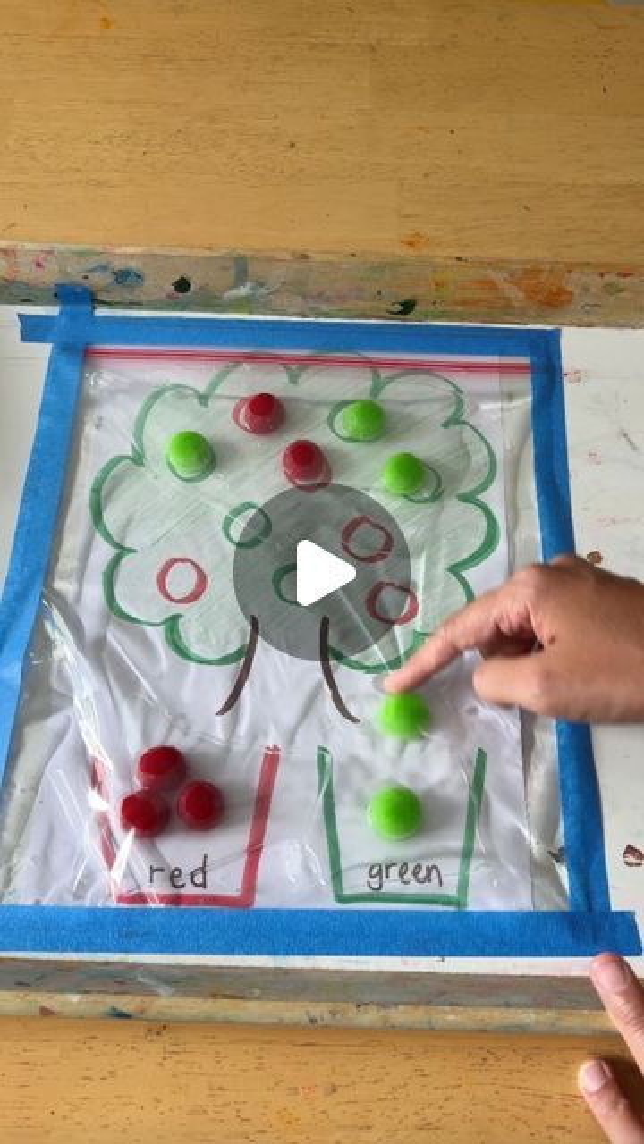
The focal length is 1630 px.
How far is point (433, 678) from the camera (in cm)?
81.6
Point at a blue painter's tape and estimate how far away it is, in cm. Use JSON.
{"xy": [553, 546], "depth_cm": 85.6}
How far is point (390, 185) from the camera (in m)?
0.971
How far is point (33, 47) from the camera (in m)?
1.017
